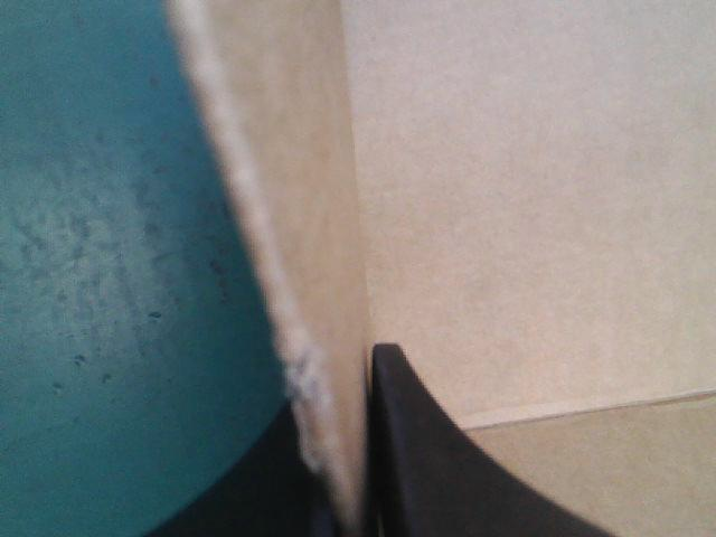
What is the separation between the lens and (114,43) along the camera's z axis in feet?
0.53

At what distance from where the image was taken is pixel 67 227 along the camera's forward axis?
17.4 cm

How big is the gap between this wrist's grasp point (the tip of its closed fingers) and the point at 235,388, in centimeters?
8.6

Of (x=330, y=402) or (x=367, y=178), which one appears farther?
(x=367, y=178)

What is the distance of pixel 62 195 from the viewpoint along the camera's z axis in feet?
0.56

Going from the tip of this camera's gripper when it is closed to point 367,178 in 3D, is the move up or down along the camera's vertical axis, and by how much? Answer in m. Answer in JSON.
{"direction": "up", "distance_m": 0.051}

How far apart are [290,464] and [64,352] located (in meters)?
0.14

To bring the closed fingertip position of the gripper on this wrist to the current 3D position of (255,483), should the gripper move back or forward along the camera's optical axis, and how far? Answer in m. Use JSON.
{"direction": "back", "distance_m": 0.051}

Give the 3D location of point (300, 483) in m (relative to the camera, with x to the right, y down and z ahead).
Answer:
(-0.007, 0.030, 0.069)

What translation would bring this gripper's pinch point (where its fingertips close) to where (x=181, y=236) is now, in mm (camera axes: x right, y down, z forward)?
(-56, -33, 57)

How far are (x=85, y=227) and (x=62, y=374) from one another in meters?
0.05

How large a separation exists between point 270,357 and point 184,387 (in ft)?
0.10

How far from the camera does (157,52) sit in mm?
162

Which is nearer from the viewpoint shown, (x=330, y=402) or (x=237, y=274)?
(x=330, y=402)

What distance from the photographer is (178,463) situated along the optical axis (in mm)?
200

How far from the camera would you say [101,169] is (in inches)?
6.69

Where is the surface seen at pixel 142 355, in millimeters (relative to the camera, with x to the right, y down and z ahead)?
(-71, 38, 187)

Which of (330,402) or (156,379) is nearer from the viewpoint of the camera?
(330,402)

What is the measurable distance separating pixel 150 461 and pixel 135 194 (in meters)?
0.10

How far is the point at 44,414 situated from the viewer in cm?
19.1

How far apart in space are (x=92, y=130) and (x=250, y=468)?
13.0 cm

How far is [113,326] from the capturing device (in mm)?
184

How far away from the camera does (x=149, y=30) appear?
0.16 meters

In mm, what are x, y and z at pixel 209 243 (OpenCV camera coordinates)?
(-46, 1, 177)
